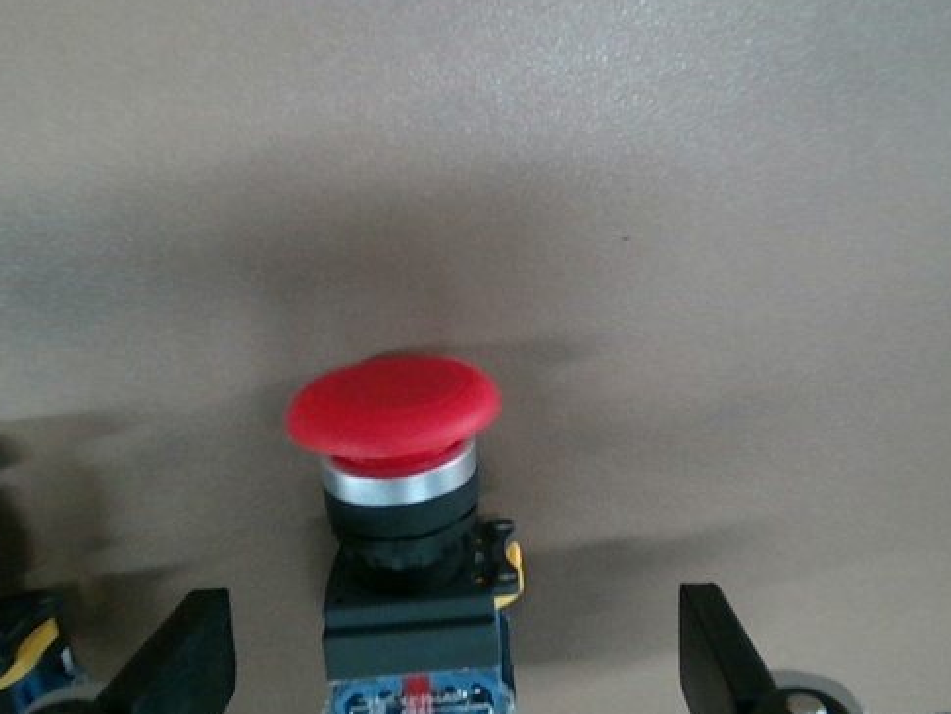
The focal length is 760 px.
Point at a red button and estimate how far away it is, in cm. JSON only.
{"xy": [391, 416], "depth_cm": 13.8}
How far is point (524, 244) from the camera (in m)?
0.16
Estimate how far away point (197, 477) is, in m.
0.17
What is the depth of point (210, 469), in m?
0.17
